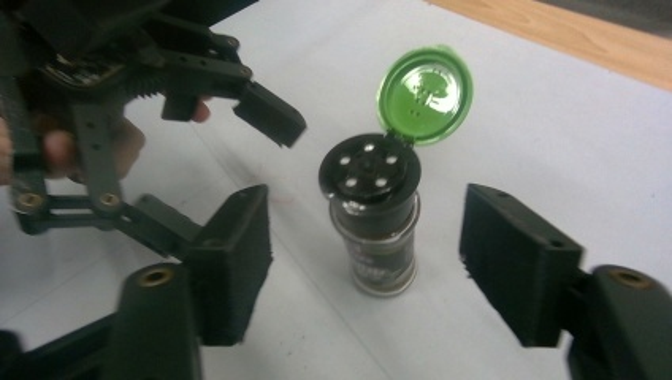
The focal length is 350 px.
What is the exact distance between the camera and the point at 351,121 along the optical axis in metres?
0.304

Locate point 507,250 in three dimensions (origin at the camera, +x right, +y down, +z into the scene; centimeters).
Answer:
(4.0, 1.4, 8.0)

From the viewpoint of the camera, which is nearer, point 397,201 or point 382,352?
point 397,201

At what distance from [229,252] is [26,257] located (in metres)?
0.312

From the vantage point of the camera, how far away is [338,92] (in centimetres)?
32.9

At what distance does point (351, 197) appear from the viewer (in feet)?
0.432

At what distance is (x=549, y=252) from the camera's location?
0.067m

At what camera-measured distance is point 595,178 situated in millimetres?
232

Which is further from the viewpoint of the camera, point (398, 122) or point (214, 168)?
point (214, 168)

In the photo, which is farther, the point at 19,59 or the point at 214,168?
the point at 214,168

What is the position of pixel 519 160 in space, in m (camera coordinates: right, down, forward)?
(0.134, -0.021, 0.251)

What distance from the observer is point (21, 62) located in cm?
12.8

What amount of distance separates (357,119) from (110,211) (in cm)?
21.5

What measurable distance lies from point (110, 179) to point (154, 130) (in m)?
0.234

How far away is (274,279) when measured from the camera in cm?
23.0

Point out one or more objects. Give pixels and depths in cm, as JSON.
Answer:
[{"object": "jar", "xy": [381, 238], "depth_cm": 15.0}, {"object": "open lid", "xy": [425, 95], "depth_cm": 14.4}]

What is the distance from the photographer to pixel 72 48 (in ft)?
0.402

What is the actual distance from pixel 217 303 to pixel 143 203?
93 mm
